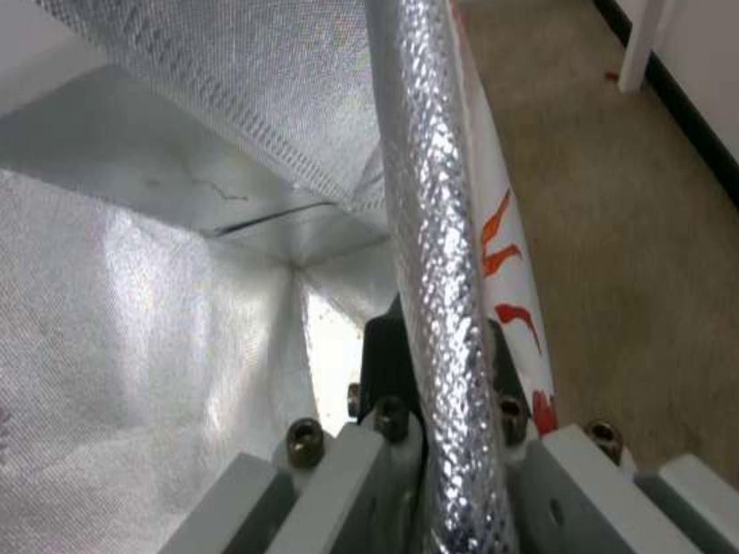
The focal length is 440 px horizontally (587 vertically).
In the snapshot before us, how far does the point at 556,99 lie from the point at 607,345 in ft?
1.791

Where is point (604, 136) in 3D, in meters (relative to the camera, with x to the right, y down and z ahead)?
(0.557, -0.248, 1.010)

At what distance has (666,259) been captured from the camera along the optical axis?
0.835 m

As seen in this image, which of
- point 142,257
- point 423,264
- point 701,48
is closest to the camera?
point 423,264

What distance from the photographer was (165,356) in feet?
0.788

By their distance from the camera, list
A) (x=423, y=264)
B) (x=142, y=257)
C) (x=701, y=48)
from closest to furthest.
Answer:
1. (x=423, y=264)
2. (x=142, y=257)
3. (x=701, y=48)

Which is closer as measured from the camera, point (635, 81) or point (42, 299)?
point (42, 299)

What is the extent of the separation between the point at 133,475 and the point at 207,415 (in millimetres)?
44

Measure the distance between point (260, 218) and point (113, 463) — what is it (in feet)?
0.398

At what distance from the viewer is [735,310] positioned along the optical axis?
76.6cm

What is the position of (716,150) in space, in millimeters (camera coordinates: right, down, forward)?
(748, -205, 906)

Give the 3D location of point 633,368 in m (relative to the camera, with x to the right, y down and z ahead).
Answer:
(0.464, 0.121, 0.740)

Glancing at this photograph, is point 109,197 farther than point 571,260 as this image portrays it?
No

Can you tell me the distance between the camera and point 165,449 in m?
0.233

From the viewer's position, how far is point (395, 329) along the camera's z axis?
11.6 centimetres

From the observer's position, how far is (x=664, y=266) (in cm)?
82.9

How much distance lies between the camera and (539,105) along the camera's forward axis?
1090 millimetres

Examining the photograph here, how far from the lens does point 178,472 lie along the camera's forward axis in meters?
0.235

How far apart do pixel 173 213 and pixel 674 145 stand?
1105mm

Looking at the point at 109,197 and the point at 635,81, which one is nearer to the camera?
the point at 109,197

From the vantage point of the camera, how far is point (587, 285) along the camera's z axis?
0.832 meters

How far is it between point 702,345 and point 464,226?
879mm

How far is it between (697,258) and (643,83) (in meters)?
0.424
